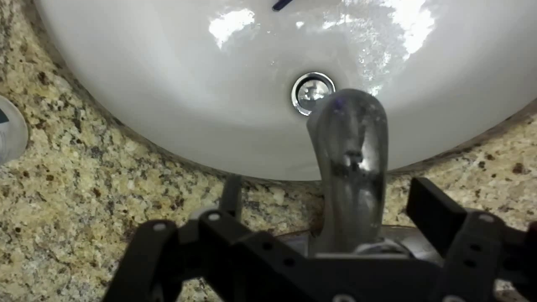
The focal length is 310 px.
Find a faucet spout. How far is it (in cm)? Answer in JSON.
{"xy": [347, 124], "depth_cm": 15.4}
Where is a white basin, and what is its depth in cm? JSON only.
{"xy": [191, 66], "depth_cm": 32.2}
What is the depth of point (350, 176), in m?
0.156
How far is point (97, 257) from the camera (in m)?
0.278
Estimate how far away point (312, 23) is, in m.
0.330
